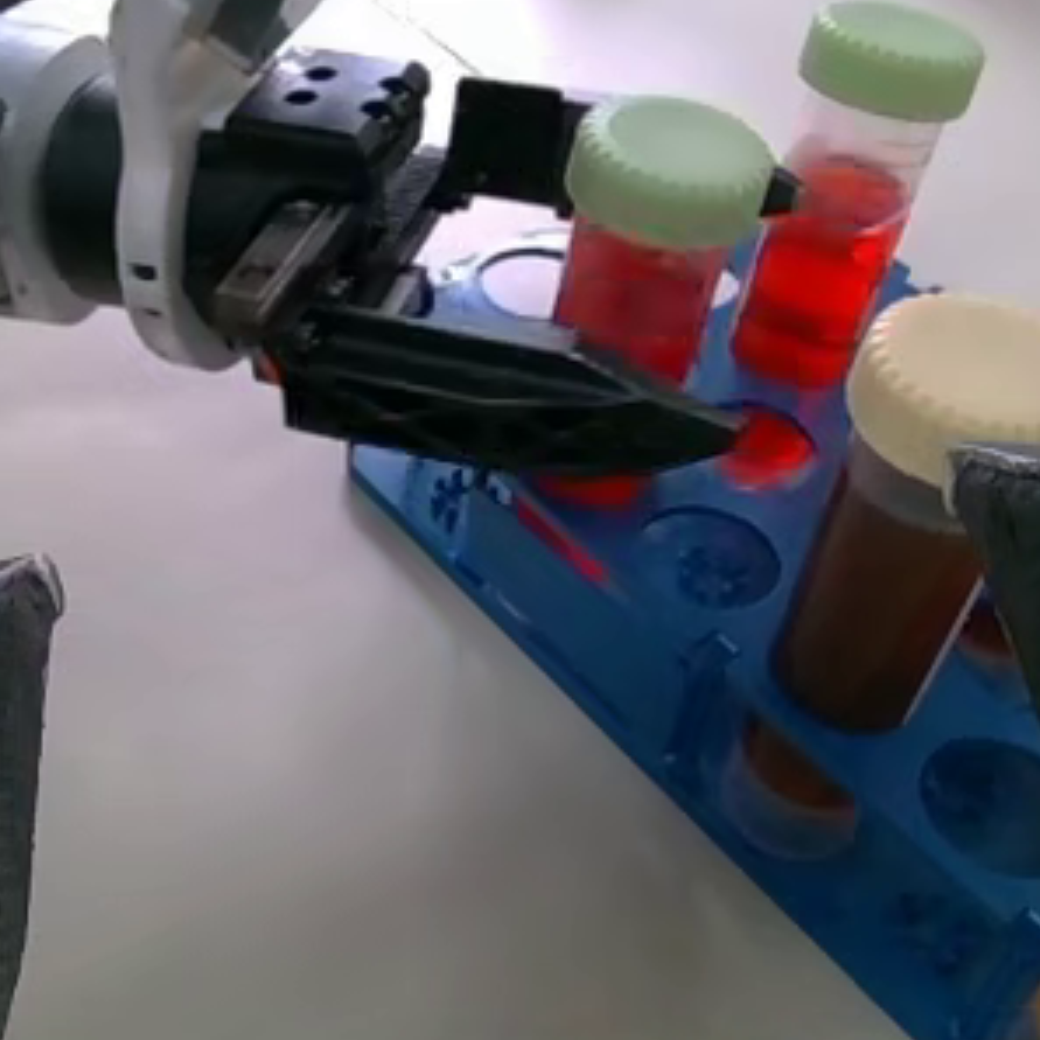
<question>What is the distance between the camera and the green cap seen at (877,57)?
Options: 24 centimetres | 13 centimetres | 6 centimetres | 47 centimetres</question>
<answer>24 centimetres</answer>
<question>I'm about to grab the green cap seen at (877,57). How wide is it?
Options: 5 centimetres | 3 centimetres</question>
<answer>3 centimetres</answer>
